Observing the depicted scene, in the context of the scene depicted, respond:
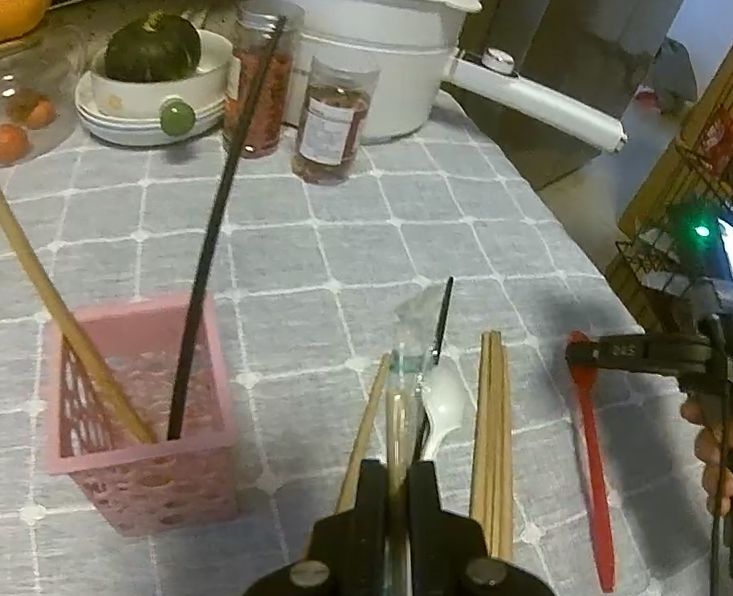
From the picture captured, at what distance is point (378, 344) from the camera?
1.109 ft

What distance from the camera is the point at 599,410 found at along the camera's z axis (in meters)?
0.334

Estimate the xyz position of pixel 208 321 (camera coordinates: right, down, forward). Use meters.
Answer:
(-0.067, 0.009, 0.203)

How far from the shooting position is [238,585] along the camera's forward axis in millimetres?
213

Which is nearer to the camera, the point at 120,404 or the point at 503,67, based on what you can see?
the point at 120,404

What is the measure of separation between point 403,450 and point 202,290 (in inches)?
4.97

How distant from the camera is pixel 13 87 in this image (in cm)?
35.4

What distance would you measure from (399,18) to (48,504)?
448 mm

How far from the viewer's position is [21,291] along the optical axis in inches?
11.73

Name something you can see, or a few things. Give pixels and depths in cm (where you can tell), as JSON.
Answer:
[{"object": "white plastic spoon", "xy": [441, 410]}, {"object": "pink perforated basket", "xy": [141, 418]}, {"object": "green squash", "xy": [152, 51], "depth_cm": 39.0}, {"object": "white pot", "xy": [369, 48], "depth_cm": 40.9}, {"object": "wooden stick", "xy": [9, 224], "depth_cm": 14.7}, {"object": "loose wooden chopstick", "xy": [363, 438], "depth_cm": 28.3}]

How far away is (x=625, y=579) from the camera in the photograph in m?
0.241

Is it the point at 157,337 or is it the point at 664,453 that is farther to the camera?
the point at 664,453

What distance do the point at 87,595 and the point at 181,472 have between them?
0.104 m

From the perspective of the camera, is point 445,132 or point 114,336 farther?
point 445,132

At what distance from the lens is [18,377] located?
257 millimetres

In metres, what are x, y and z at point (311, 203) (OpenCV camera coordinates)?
(-0.048, -0.083, 0.425)

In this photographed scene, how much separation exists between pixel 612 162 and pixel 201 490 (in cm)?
160.4

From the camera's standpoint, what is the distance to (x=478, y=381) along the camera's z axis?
0.333 meters
